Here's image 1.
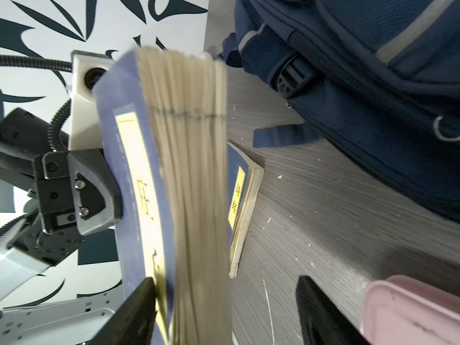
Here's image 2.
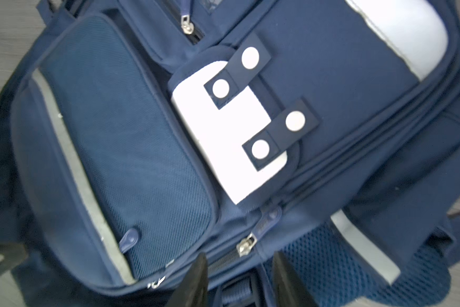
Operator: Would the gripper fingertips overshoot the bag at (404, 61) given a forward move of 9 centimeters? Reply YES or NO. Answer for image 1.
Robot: YES
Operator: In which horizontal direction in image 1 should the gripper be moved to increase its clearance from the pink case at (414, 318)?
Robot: Left
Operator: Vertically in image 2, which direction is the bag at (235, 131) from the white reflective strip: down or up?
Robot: Up
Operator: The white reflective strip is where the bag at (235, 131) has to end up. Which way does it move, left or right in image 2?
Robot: Right
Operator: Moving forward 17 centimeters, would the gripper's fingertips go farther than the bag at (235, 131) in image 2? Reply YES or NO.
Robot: YES
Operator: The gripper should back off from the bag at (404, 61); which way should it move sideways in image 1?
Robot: Left
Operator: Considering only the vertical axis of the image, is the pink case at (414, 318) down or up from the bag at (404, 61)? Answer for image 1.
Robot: Down
